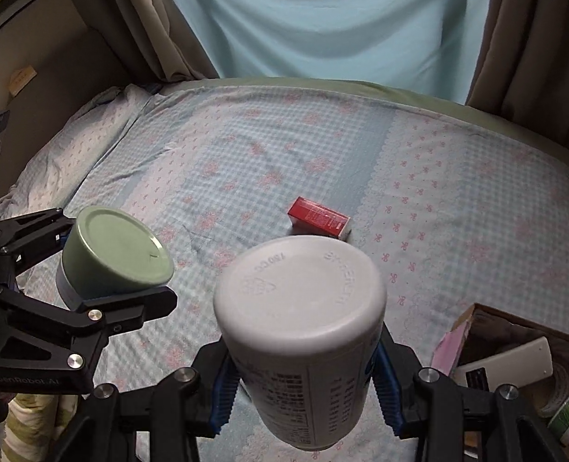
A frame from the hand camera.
Between pixel 388,24 and the point at 304,349, what's the distance in centimetres? No need to be exact. I'd say 97 cm.
What's the depth of pixel 389,136 in this frame in centimetres? No need to be exact. It's about 58 cm away.
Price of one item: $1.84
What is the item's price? The item's price is $1.84.
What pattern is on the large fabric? Pale checks in pink, blue and white
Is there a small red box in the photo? Yes, a small red box lies on the fabric.
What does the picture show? A black gripper holds a large whitish, rounded object above pale checked fabric, with a small red box lying on it and a box of items at the right.
Is the camera more than 10 cm away from the point at 304,349? No
